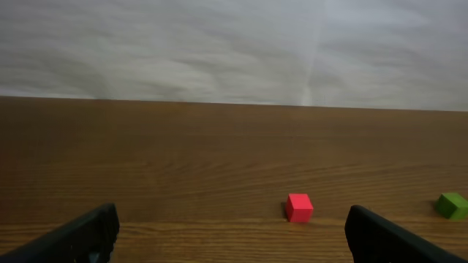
Which way, left or right in the camera view, would the red cube seen at (299, 208) need to slide to close the horizontal gap with the green cube seen at (453, 206)?
=> Right
If a robot correctly reported which side of the green cube seen at (453, 206) the red cube seen at (299, 208) is on, what did it report, left or right?
=> Left
